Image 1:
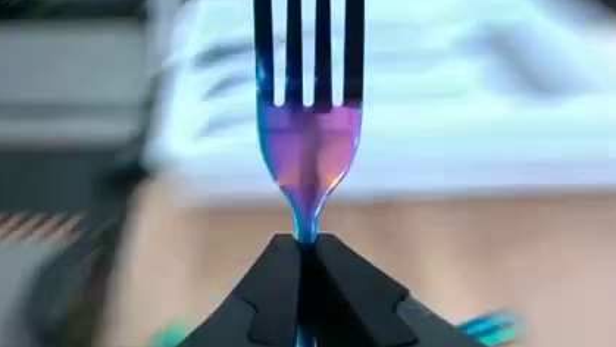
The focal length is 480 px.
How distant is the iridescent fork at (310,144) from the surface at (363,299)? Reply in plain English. roughly 0.040 metres
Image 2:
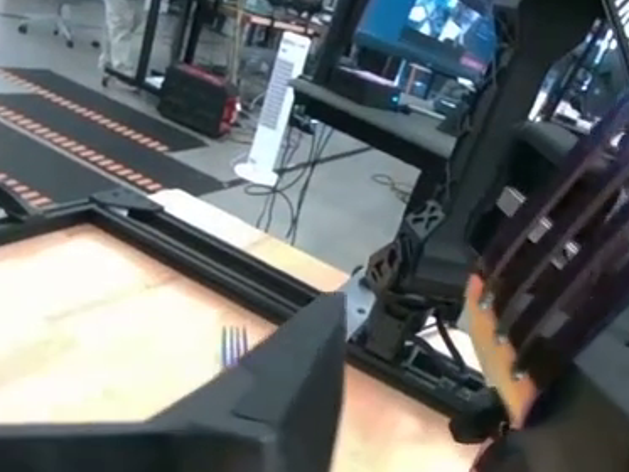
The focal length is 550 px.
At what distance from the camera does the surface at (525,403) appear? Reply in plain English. Depth: 0.087 metres.
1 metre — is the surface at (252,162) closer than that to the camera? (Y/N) N
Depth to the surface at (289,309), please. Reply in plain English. It's about 0.582 metres away.
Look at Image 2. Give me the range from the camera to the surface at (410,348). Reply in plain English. About 0.548 metres.
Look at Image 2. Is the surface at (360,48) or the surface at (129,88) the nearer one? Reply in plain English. I'd say the surface at (360,48).
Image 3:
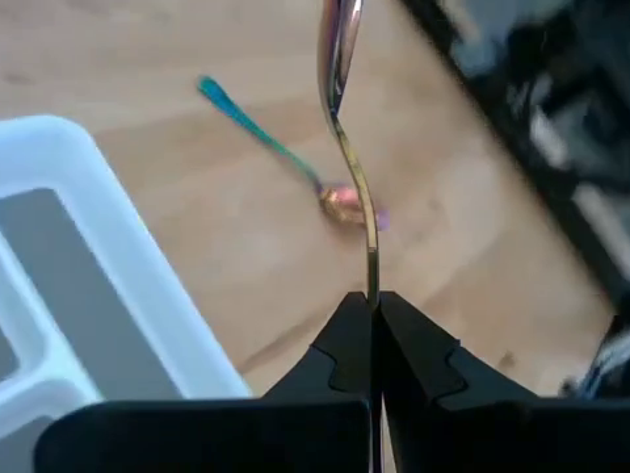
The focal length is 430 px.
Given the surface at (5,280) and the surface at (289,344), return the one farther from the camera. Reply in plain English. That's the surface at (289,344).
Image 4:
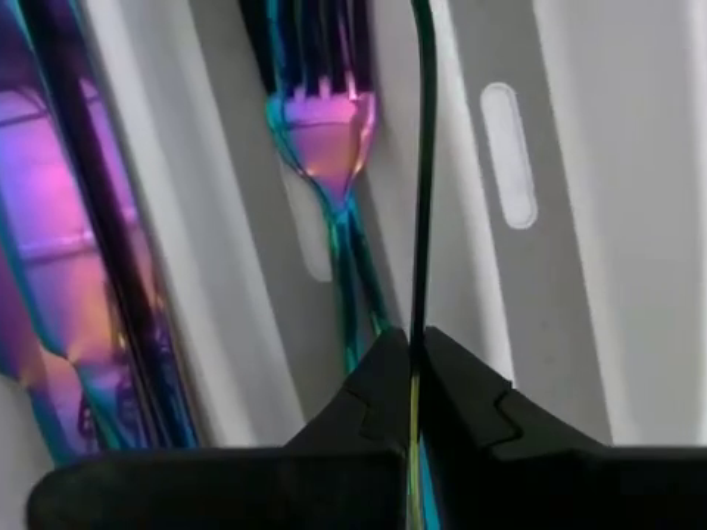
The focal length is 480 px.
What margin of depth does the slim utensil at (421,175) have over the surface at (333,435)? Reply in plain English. Around 0.076 metres deeper.
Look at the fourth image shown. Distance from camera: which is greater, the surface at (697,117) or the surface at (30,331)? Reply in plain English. The farther one is the surface at (697,117).
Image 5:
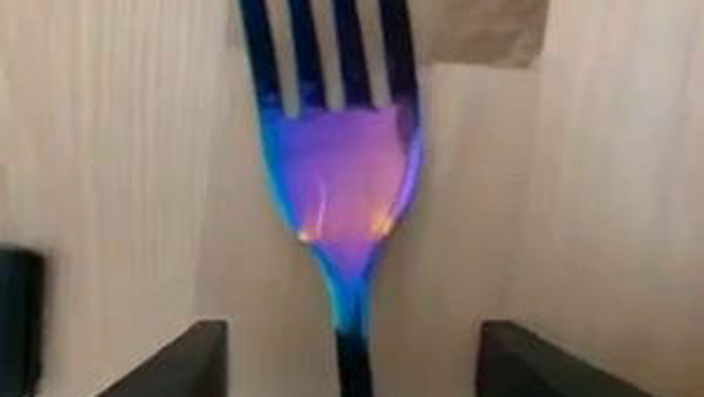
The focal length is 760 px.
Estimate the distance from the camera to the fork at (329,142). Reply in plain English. The camera is 0.099 metres from the fork at (329,142).
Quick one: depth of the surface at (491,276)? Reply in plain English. Roughly 0.100 metres.
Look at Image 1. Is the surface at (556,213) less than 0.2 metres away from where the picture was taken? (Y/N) N
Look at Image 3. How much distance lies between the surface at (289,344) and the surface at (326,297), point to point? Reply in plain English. Roughly 0.053 metres.
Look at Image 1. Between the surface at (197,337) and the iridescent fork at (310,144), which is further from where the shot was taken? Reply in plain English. I'd go with the iridescent fork at (310,144).
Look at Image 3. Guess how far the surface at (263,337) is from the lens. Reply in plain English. I'd estimate 0.300 metres.
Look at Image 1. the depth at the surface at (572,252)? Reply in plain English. Somewhere near 0.317 metres.
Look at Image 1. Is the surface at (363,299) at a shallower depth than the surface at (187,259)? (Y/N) Y
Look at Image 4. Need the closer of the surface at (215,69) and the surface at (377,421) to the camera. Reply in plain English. I'd say the surface at (377,421).
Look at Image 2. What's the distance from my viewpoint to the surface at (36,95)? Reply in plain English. I'd estimate 3.708 metres.
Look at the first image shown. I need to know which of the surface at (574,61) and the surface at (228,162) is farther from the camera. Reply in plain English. I'd go with the surface at (574,61).
